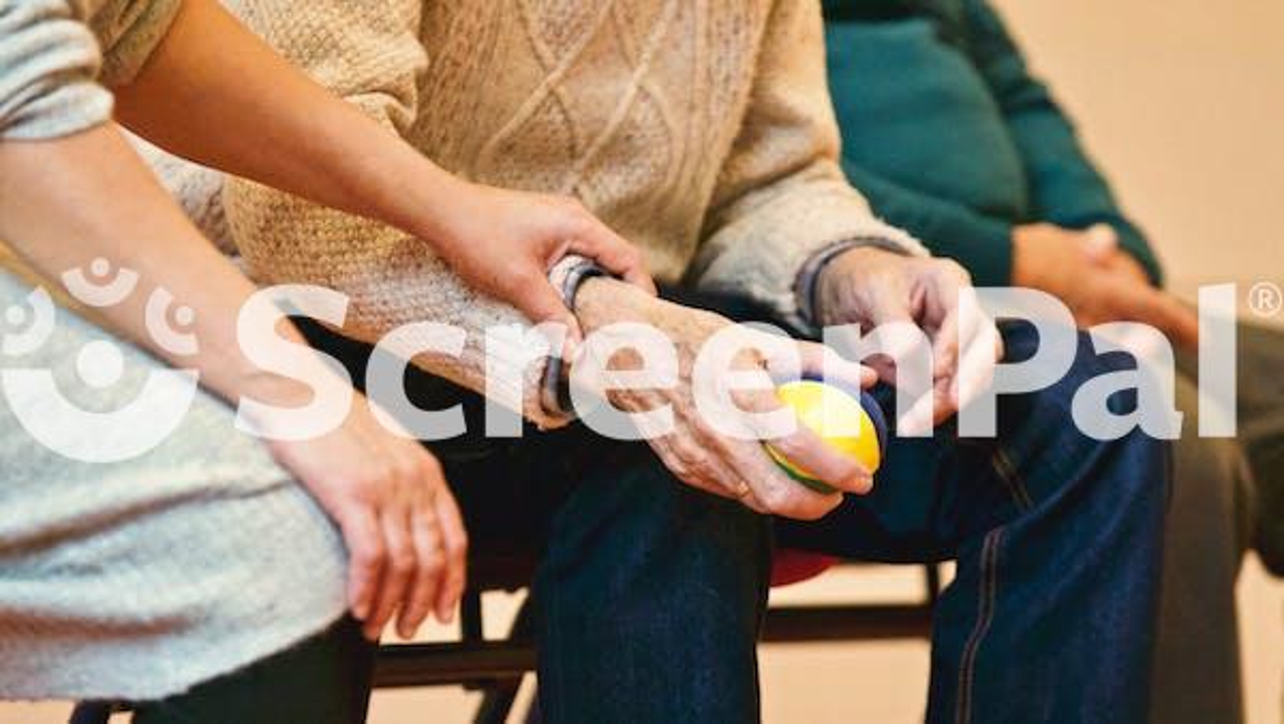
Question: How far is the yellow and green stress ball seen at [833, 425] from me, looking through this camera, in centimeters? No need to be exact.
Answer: ~128 centimeters

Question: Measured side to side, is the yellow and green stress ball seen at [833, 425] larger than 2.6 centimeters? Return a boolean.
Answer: True

